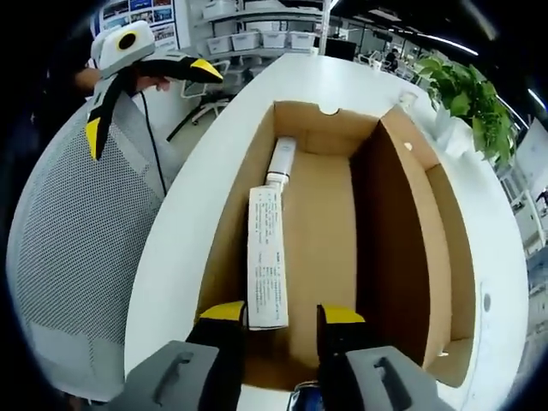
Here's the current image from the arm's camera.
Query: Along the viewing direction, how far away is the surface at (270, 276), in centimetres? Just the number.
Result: 12.2
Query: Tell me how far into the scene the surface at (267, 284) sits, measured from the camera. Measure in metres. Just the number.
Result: 0.119
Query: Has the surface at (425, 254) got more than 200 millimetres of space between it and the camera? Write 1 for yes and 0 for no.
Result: 0
